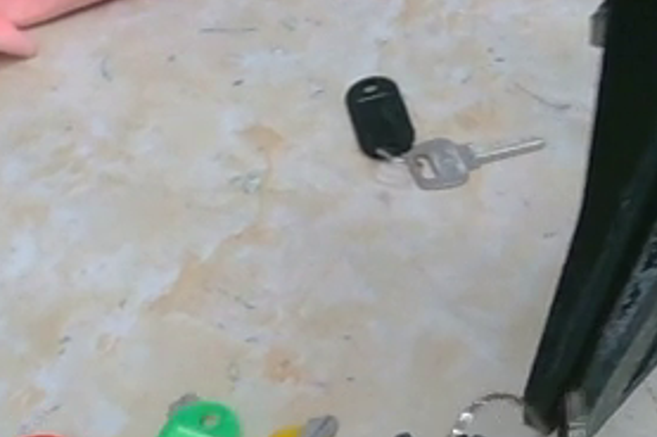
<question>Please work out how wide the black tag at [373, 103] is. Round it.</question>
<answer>About 1 inch.</answer>
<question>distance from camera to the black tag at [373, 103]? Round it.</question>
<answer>It's roughly 14 inches from the lens.</answer>
